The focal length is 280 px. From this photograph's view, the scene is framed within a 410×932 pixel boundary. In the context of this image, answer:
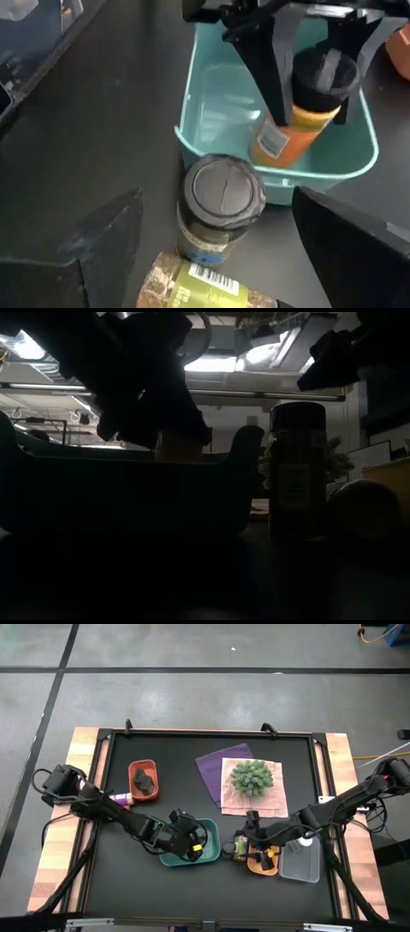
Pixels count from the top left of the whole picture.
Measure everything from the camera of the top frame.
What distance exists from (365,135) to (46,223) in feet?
0.86

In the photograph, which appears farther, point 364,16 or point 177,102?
point 177,102

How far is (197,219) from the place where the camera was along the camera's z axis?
5.39 inches

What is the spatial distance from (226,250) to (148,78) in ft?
0.77

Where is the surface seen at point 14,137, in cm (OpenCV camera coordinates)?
(-19.1, -1.7, 26.8)

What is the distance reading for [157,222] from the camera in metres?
0.24

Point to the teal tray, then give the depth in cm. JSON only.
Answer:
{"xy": [213, 95], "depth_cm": 32.0}

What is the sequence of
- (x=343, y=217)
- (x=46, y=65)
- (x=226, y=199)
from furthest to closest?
(x=46, y=65) > (x=226, y=199) > (x=343, y=217)

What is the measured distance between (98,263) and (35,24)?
1.01m

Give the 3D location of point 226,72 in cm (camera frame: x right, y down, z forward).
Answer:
(2.6, -10.0, 34.3)

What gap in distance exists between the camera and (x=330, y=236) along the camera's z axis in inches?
3.32

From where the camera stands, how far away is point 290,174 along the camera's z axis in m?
0.18

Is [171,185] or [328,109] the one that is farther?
[171,185]

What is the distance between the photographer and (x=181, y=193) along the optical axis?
147 mm

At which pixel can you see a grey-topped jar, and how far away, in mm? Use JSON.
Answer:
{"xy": [221, 201], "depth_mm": 139}

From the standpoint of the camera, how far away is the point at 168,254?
0.19m

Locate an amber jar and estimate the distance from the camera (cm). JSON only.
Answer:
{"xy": [191, 287], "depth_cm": 17.2}

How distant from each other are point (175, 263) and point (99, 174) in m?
0.12

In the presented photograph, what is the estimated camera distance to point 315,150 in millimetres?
272

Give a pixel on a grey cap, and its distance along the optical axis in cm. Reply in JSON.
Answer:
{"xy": [318, 84], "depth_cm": 18.5}

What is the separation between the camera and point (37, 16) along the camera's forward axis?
0.85 metres
